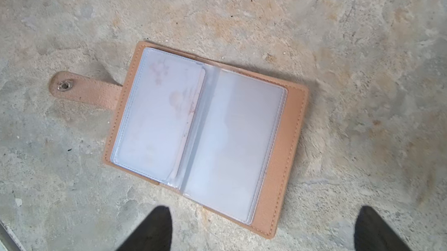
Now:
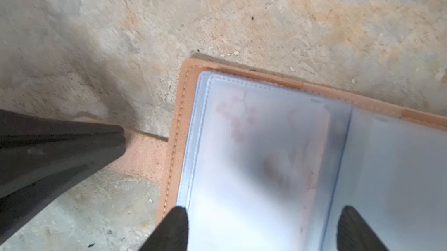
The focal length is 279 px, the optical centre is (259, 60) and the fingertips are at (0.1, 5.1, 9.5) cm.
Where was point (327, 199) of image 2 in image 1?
[199, 119]
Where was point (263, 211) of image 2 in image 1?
[165, 124]
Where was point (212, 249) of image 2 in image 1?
[135, 146]
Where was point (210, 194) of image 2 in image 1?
[139, 114]
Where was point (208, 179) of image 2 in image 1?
[139, 106]
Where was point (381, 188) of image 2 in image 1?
[223, 109]
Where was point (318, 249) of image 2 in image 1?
[192, 149]
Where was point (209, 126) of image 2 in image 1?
[144, 76]
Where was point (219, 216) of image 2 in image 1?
[142, 127]
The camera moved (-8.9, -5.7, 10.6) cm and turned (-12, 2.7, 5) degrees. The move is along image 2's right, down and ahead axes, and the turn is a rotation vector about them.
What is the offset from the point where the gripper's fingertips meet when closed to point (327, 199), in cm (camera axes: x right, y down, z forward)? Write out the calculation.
In image 1: (199, 119)
Lens distortion: small
Corrected for the turn = (199, 119) rotated by (12, -2.7, -5) degrees = (189, 66)
Disparity in x = 189 - 327 = -138 px
Pixels from centre = 189 - 259 = -70 px
Depth = (focal length * move right - pixels from centre * move ahead) / disparity = (279 * (-8.9) - (-70) * 10.6) / (-138) = (-2483.1 - (-742)) / (-138) = -1741.1 / (-138) = 12.6 cm
Right of the camera: about 3.1 cm
Down from the camera: about 5.9 cm
From the fingertips = (right, down, depth) - fingertips = (3.1, 5.9, 12.6) - (0.1, 5.1, 9.5) = (3.0, 0.8, 3.1) cm
If I closed now, would that point be between the fingertips? no
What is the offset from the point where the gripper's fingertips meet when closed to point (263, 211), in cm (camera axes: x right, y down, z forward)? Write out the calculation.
In image 1: (165, 124)
Lens distortion: small
Corrected for the turn = (165, 124) rotated by (12, -2.7, -5) degrees = (156, 73)
Disparity in y = 73 - 211 = -138 px
Pixels from centre = 73 - 60 = 13 px
Depth = (focal length * move down - pixels from centre * move ahead) / disparity = (279 * (-5.7) - 13 * 10.6) / (-138) = (-1590.3 - 137.8) / (-138) = -1728.1 / (-138) = 12.5 cm
Right of the camera: about 0.2 cm
Down from the camera: about 6.3 cm
From the fingertips = (right, down, depth) - fingertips = (0.2, 6.3, 12.5) - (0.1, 5.1, 9.5) = (0.1, 1.2, 3.0) cm
If I closed now, would that point be between the fingertips? no
